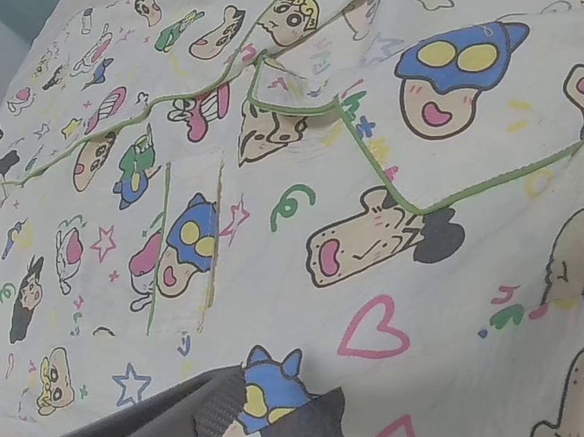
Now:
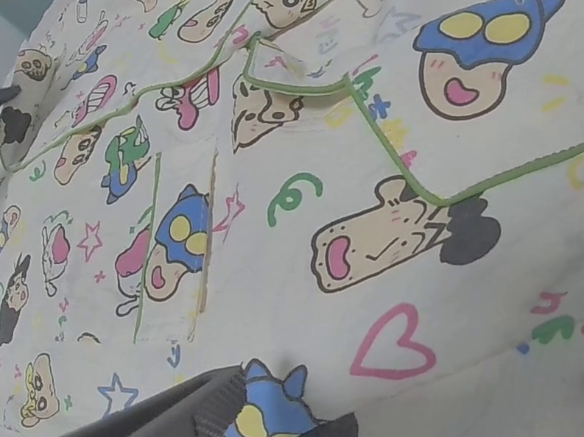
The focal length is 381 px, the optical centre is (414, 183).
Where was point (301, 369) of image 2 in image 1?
[297, 352]
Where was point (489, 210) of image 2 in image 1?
[456, 218]
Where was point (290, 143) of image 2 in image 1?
[289, 159]
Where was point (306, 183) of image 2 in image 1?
[301, 193]
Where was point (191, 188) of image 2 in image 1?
[199, 197]
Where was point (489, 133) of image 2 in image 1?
[460, 151]
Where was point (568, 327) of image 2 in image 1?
[518, 314]
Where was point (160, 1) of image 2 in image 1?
[164, 17]
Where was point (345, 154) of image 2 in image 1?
[336, 168]
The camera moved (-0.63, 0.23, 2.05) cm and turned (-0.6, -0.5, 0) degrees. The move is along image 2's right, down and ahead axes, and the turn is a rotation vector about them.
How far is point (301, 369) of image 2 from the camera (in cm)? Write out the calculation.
Same point in image 1: (297, 352)
Lens distortion: too large to triangulate
Depth by eye ≈ 10.6 cm
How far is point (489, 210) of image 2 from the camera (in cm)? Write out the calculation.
Same point in image 1: (456, 218)
Lens distortion: small
With the camera's turn undone = (456, 218) rotated by (0.6, 0.5, 0) degrees = (459, 214)
Disparity in x = 459 - 489 = -30 px
Pixels from centre = 459 - 414 = 45 px
Depth = (focal length * move right - pixels from centre * move ahead) / disparity = (381 * (-0.63) - 45 * 2.05) / (-30) = (-240.03 - 92.25) / (-30) = -332.28 / (-30) = 11.1 cm
